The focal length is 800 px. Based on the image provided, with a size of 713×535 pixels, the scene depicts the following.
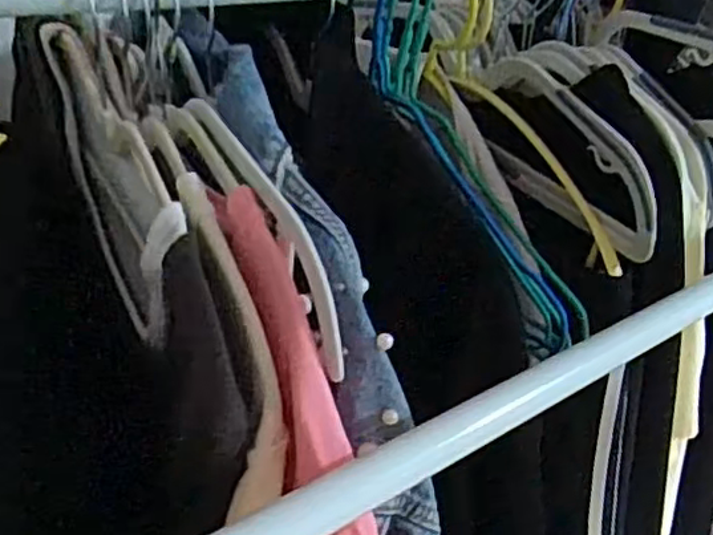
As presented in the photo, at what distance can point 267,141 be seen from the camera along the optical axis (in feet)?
1.449

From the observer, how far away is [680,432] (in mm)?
582

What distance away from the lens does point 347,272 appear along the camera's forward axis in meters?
0.401

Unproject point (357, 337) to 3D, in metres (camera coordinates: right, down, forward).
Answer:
(0.001, 0.035, 0.397)

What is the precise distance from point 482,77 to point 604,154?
0.127 metres

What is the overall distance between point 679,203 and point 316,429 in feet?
1.004

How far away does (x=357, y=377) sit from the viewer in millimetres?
399

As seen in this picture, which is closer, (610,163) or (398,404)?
(398,404)

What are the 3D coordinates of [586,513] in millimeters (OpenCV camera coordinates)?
(178, 192, 591)

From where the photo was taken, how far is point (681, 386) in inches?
22.54

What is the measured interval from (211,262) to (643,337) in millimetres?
257

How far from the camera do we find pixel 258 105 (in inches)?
18.13

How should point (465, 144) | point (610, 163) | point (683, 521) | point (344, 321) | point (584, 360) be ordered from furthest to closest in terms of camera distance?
point (683, 521)
point (465, 144)
point (610, 163)
point (584, 360)
point (344, 321)

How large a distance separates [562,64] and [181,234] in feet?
1.124

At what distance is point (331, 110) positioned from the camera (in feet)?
1.845

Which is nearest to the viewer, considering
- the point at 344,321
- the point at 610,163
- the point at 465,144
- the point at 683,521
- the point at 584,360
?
the point at 344,321

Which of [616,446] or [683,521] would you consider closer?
[616,446]

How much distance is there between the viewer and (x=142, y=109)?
19.79 inches

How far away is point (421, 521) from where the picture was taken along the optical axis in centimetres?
42.4

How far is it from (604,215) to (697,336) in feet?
0.392

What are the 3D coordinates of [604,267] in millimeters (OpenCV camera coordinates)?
(172, -1, 543)

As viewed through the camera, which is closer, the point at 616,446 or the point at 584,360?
the point at 584,360

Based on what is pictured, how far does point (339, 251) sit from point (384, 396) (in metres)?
0.074
